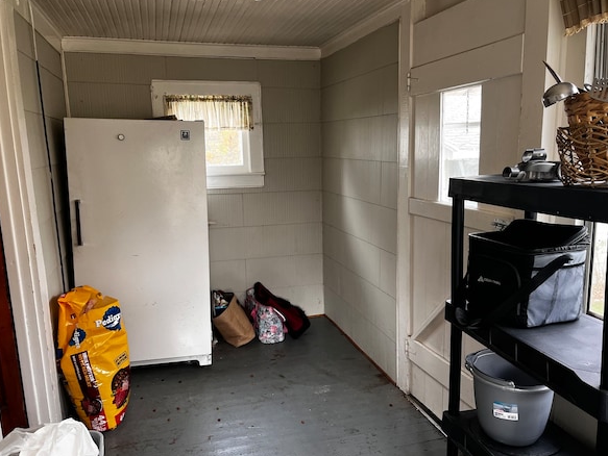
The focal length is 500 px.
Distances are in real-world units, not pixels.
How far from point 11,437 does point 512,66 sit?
2.32m

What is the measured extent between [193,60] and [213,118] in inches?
17.5

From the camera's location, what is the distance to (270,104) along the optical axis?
4.06 meters

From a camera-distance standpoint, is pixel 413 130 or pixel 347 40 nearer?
pixel 413 130

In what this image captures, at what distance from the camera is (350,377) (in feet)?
10.7

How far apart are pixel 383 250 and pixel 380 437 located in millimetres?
1138

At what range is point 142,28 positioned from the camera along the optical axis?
336cm

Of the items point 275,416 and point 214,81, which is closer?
point 275,416

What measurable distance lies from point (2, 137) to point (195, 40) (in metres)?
1.89

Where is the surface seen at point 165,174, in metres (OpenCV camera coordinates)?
(-0.88, -0.34, 3.20)

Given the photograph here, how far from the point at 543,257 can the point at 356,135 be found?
224 centimetres

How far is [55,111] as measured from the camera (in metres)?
3.22

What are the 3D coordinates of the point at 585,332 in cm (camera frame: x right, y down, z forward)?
(83, 31, 147)

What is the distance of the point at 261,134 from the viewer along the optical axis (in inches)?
159

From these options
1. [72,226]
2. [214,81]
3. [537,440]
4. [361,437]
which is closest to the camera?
[537,440]

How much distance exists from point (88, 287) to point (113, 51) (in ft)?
5.75

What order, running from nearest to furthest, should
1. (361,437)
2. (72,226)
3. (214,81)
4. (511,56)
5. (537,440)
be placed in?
(537,440) < (511,56) < (361,437) < (72,226) < (214,81)

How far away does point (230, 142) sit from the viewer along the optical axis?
3997mm

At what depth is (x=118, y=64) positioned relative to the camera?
12.1 ft

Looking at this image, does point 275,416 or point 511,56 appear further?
point 275,416

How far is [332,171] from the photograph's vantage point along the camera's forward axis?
4.02 meters

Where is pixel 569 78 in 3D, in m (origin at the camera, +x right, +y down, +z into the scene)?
(0.97, -0.55, 1.84)

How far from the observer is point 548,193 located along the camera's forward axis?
1.28 m
